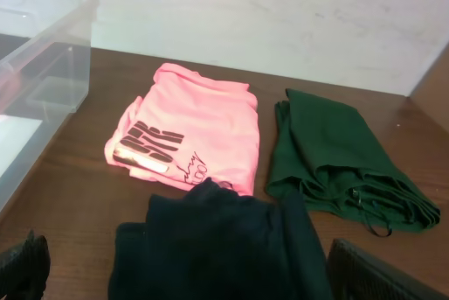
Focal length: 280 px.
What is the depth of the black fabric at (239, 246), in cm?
24.2
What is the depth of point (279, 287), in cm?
23.0
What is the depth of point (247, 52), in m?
0.585
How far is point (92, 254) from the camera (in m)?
0.246
